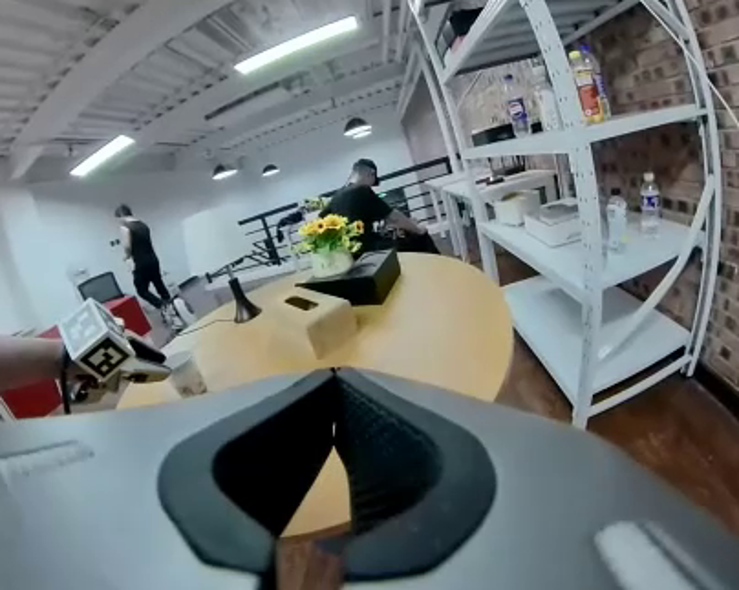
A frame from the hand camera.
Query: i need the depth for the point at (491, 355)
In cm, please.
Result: roughly 41.6 cm
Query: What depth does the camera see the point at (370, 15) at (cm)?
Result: roughly 209.1 cm
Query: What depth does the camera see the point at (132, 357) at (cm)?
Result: roughly 30.9 cm
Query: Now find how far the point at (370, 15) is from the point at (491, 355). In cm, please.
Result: roughly 354.3 cm
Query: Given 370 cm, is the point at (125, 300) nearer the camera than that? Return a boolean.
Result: true
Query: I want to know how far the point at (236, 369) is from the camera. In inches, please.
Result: roughly 22.1 in
